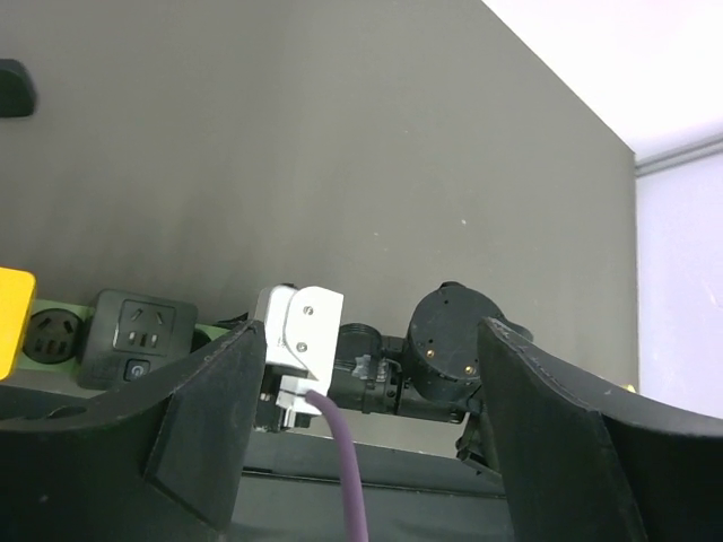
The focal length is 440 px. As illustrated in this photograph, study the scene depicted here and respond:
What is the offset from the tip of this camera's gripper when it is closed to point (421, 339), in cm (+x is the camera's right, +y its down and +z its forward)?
(2.9, 1.8, 9.3)

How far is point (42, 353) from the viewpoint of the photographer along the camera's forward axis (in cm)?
28.3

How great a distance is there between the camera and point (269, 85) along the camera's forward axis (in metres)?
0.46

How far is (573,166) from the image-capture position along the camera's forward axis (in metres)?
0.81

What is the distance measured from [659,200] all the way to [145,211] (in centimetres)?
102.5

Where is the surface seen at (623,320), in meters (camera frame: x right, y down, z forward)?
(0.488, 0.092, 0.836)

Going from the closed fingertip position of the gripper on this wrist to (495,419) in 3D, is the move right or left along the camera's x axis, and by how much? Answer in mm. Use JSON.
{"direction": "right", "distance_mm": 36}

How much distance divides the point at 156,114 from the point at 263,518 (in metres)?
0.36

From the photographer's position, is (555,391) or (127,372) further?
(127,372)

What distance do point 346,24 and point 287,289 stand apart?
429mm

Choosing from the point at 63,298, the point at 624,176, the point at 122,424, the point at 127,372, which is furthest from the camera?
the point at 624,176

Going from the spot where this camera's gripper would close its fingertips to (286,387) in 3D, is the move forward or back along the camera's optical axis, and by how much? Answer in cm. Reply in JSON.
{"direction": "forward", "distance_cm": 8.6}

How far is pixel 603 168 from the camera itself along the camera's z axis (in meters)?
0.89

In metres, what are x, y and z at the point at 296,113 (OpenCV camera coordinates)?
(-0.076, -0.169, 0.470)

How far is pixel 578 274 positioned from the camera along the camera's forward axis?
0.76 m

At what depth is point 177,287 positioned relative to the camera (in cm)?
37.2

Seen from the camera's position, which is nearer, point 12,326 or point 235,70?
point 12,326

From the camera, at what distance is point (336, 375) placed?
30.2cm

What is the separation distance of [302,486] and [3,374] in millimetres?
264

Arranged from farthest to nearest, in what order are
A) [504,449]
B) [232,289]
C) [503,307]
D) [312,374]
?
[503,307], [232,289], [312,374], [504,449]

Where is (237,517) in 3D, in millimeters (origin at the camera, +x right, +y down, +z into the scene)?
(-109, 207, 368)

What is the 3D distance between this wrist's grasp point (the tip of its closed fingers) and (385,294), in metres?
0.35

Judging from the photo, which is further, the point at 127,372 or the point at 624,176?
the point at 624,176

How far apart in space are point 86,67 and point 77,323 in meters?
0.21

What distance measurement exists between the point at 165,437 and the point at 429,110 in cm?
59.0

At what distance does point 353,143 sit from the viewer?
0.51 m

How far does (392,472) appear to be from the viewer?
1.568 ft
